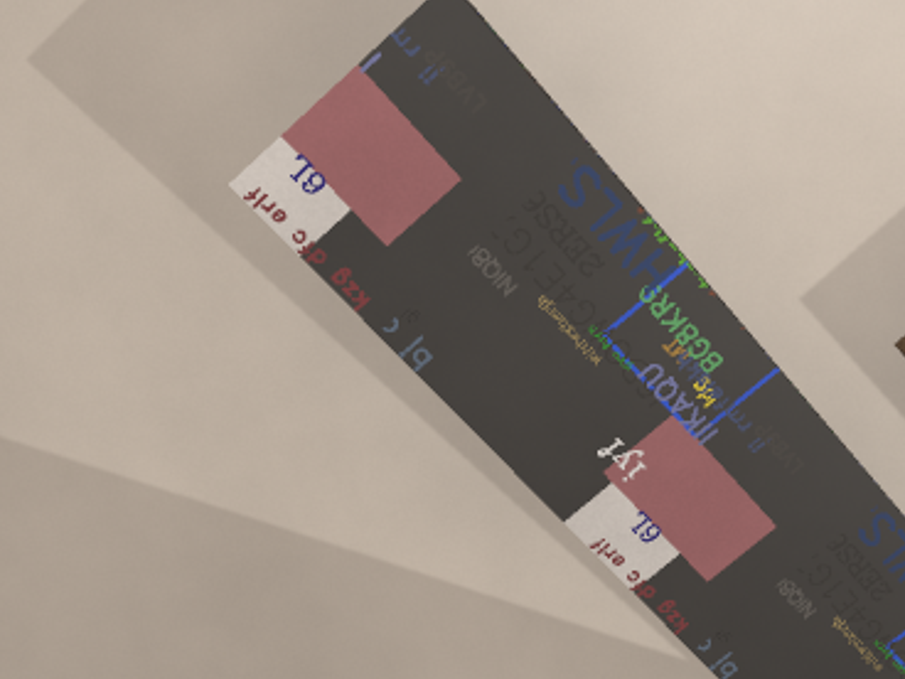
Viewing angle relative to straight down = 10°
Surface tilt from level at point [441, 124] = 15°
